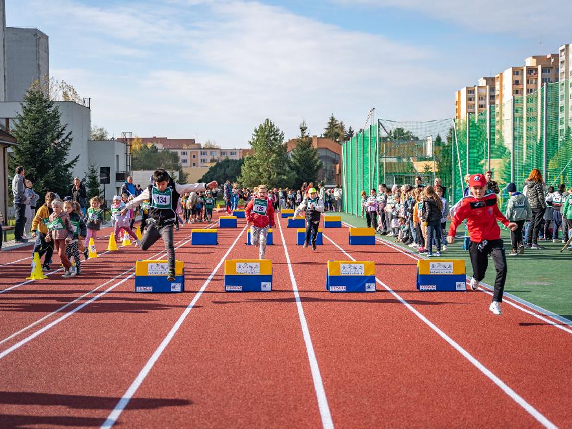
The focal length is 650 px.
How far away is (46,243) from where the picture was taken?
13961 millimetres

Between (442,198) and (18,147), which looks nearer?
(442,198)

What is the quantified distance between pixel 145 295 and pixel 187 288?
103cm

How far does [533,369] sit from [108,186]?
6848cm

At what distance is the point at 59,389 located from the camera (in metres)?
6.10

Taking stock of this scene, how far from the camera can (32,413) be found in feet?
17.9

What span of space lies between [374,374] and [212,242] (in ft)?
53.5

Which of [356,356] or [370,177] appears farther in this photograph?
[370,177]

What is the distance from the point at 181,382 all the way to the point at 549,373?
12.3 ft

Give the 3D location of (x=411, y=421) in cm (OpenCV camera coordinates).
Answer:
(102, 169, 528)

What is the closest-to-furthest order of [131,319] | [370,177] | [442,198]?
1. [131,319]
2. [442,198]
3. [370,177]

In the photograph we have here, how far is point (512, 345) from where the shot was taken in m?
7.84

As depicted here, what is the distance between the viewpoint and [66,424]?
5.19m

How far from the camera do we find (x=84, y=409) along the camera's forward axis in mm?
5565

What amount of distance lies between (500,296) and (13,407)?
6.75m

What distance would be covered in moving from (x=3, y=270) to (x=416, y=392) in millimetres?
12072

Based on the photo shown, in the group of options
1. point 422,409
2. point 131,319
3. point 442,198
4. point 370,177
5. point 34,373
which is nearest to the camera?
point 422,409

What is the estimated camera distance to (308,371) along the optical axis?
673cm

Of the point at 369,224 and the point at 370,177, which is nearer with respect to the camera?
the point at 369,224

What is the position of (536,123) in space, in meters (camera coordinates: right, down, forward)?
(9.15, -3.34, 23.65)

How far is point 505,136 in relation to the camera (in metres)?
26.7

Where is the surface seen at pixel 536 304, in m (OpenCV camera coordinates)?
(4.06, 1.46, 10.46)

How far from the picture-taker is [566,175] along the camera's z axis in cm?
2183
